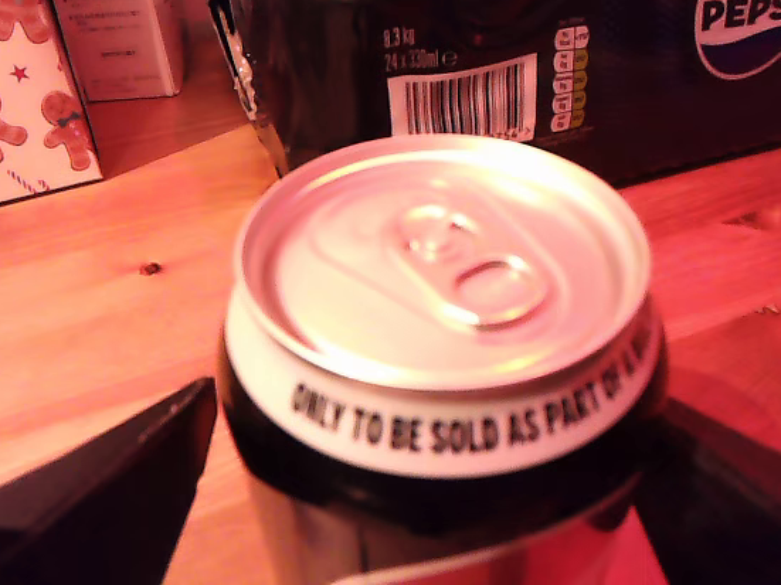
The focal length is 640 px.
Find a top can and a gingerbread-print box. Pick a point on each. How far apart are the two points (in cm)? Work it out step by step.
Top can: at (450, 262), depth ~ 8.1 cm
Gingerbread-print box: at (4, 135), depth ~ 28.8 cm
Gap in the image plane ~ 18.6 cm
Depth gap = 28.8 - 8.1 = 20.7 cm
Total distance = sqrt(gap in the image plane**2 + depth gap**2) = sqrt(18.6**2 + 20.7**2) = 27.8 cm
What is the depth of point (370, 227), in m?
0.087
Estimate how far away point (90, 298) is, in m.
0.252
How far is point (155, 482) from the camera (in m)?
0.106
